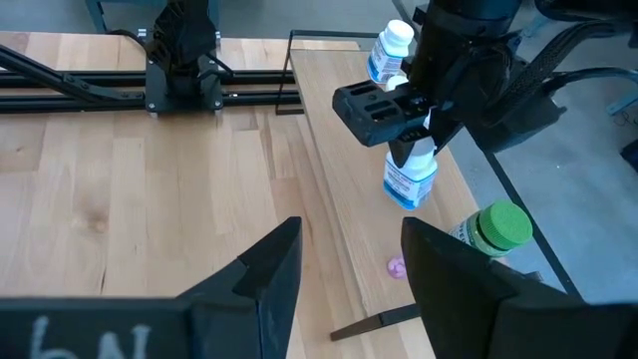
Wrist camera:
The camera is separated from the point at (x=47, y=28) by 1.6 metres.
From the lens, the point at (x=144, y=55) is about 0.6 metres away.
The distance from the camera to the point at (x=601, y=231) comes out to 1.7 metres.
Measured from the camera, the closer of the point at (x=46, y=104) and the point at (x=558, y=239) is the point at (x=46, y=104).
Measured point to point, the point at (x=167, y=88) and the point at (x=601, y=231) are 2.1 metres apart.
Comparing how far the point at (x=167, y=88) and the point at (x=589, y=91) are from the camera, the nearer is the point at (x=167, y=88).
